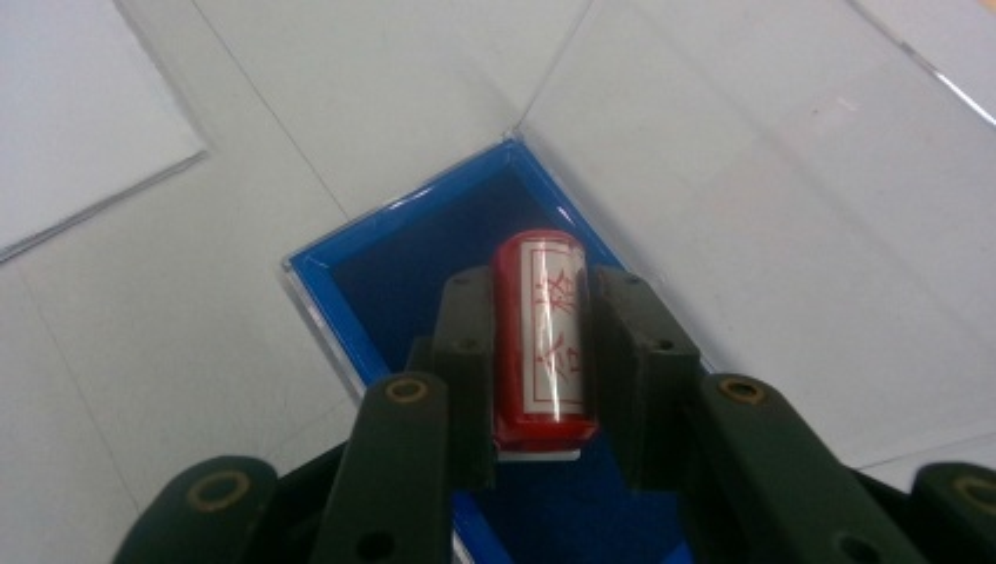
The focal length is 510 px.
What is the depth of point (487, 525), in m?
0.13
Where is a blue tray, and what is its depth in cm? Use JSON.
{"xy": [562, 513], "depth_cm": 13.3}
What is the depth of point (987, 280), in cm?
18.7
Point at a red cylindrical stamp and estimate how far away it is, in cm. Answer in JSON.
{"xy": [543, 421], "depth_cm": 8.5}
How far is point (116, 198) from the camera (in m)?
0.17
